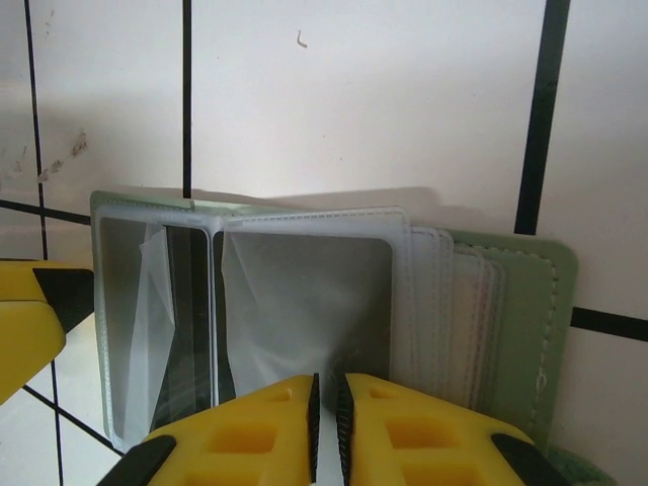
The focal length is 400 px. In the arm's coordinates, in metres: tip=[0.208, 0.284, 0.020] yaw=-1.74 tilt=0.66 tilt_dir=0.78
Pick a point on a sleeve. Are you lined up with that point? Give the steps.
Sleeve: at (304, 304)
Going straight down, the gripper lands at: (346, 384)
Gap right in the image ≈ -0.012 m
Gap up in the image ≈ 0.019 m
Image right, in the arm's axes = (cos(yaw), sin(yaw)) = (cos(-1.74), sin(-1.74)) = (-0.168, -0.986)
Image up, in the arm's axes = (-sin(yaw), cos(yaw)) = (0.986, -0.168)
Move = gap right × image right + gap up × image up = -0.012 × (-0.168, -0.986) + 0.019 × (0.986, -0.168) = (0.021, 0.009) m
New position = tip + move = (0.208, 0.284) + (0.021, 0.009) = (0.229, 0.293) m
Length of the move = √(0.021² + 0.009²) = 0.023 m
Lined up (within 0.02 m)? 0.023 ≥ 0.02, so no
